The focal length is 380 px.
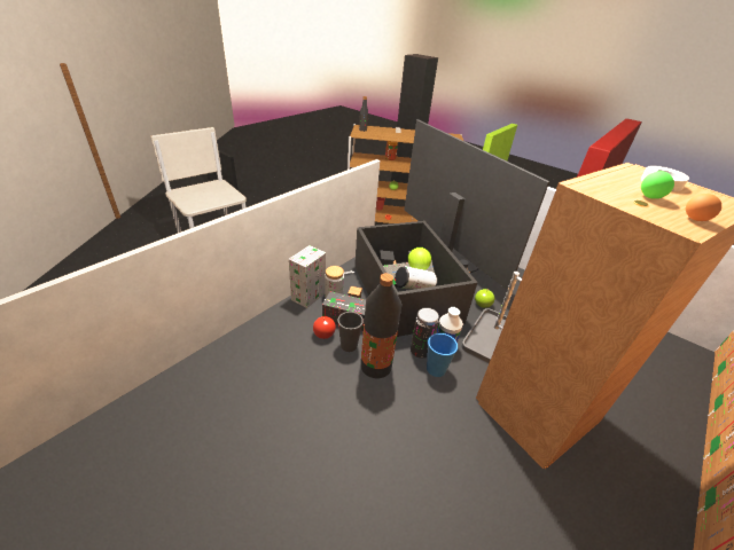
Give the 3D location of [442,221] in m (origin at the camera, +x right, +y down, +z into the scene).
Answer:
(0.289, -0.205, 1.479)

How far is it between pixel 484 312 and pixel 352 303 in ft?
1.457

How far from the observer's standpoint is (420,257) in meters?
1.199

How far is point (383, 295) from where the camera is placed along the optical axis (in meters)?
0.893

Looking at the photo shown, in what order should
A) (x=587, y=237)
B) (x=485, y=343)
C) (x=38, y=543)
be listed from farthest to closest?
(x=485, y=343) > (x=38, y=543) > (x=587, y=237)

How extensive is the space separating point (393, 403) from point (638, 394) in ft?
2.227

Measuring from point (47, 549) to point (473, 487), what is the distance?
81.2cm

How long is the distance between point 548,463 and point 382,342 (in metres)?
0.455

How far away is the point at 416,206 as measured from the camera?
1.599 m

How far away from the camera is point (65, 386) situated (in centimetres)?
106.8

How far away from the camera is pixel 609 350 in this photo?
0.655 metres

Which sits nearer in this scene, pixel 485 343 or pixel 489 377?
pixel 489 377

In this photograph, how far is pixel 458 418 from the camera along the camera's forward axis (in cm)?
95.7

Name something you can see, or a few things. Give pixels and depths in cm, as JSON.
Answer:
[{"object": "ball", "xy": [703, 207], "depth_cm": 54.0}, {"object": "jar", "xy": [423, 331], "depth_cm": 103.9}, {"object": "cup", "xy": [346, 334], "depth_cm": 105.4}]

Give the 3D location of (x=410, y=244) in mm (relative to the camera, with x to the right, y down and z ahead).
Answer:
(162, -115, 1450)

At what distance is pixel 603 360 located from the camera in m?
0.669

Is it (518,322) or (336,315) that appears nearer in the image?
(518,322)

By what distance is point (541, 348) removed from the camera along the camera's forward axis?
2.539 ft
